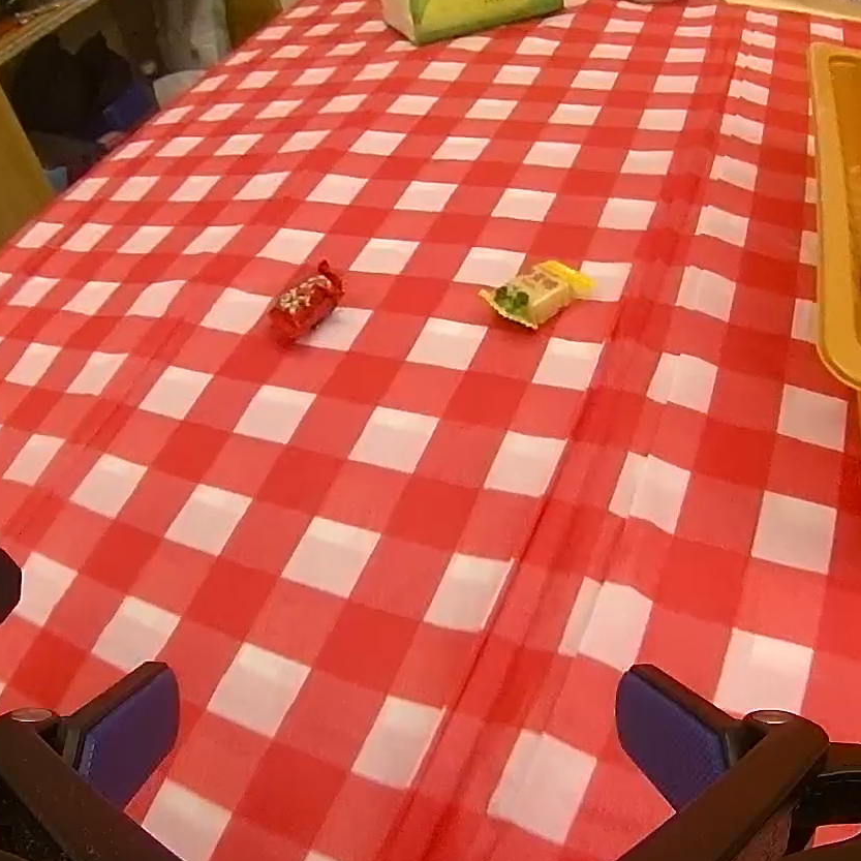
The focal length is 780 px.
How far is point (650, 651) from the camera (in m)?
0.23
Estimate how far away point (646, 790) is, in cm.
20.7
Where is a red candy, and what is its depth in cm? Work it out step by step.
Position in the image: (309, 298)
Edge pixels: (274, 331), (334, 272)
Apparent size = sqrt((334 - 274)**2 + (331 - 272)**2) = 84 px
Physical size ~ 3.9 cm
Distance from the camera = focal length * physical size / apparent size = 780 * 3.9 / 84 = 36.2 cm
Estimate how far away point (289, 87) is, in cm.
55.2
